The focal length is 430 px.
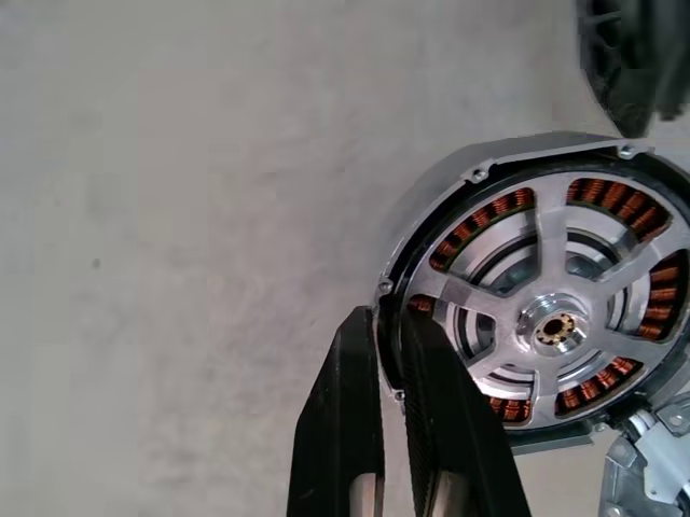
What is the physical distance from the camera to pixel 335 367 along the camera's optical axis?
0.075 meters

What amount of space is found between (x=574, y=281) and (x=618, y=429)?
0.045m

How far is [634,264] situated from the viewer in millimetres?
94

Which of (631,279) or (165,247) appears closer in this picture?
(631,279)

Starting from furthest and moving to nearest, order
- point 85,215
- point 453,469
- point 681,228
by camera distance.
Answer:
point 85,215
point 681,228
point 453,469

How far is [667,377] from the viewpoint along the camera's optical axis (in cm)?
10.5

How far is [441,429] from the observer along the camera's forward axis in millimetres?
66

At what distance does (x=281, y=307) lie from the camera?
16.6 centimetres

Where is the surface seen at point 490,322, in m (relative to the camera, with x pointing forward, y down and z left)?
(0.104, 0.016, -0.037)

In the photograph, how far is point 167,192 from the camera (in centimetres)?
15.5

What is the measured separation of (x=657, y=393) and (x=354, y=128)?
0.423 feet

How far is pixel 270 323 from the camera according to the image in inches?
6.53

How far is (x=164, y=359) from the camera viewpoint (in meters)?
0.158

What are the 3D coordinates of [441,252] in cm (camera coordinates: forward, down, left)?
(9.5, -0.1, -2.3)

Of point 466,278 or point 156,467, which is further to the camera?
point 156,467

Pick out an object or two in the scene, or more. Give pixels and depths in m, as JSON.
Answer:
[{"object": "spoked rotor", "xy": [550, 324], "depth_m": 0.101}, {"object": "motor housing", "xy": [431, 215], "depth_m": 0.091}]

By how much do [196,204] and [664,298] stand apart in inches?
5.69

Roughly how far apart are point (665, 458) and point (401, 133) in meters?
0.134
